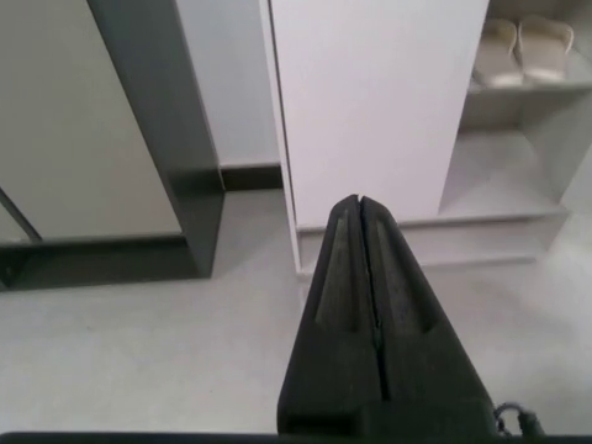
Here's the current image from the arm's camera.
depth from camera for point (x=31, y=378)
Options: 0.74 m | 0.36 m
0.74 m

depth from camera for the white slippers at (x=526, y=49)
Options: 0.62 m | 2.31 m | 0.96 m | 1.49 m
0.62 m

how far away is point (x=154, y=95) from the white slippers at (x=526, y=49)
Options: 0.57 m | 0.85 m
0.57 m

